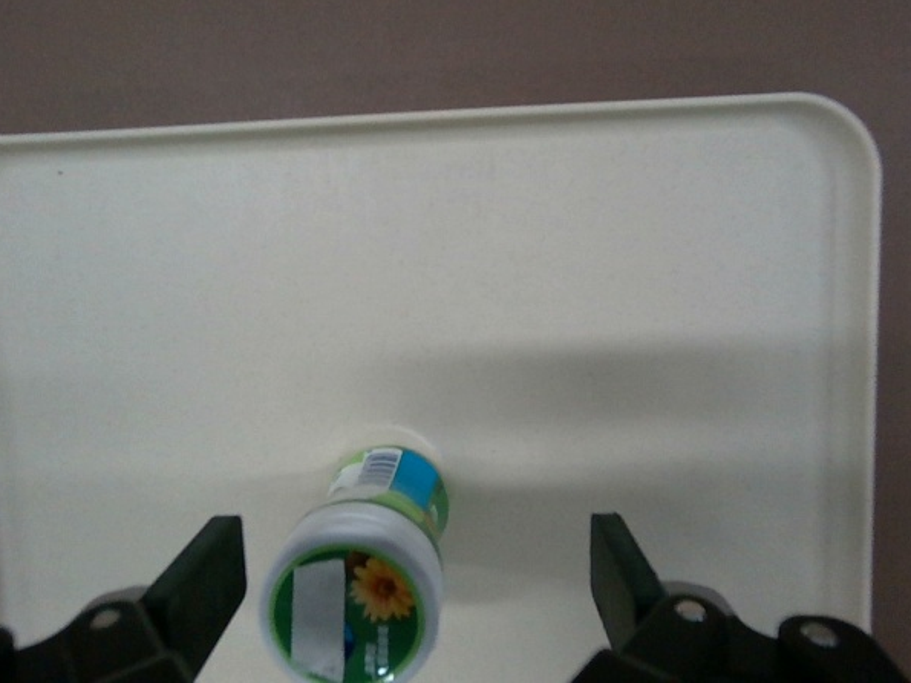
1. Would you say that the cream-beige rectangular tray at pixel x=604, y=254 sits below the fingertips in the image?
no
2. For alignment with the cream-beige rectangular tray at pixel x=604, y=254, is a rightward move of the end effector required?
yes
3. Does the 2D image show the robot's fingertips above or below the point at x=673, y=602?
above
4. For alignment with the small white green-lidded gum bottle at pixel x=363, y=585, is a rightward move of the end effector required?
no
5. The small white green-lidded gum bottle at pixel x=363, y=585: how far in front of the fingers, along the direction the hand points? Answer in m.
0.015 m
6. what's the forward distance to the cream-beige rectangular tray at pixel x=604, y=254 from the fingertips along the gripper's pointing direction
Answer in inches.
3.9 in
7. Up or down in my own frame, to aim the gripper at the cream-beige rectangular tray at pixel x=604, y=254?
up
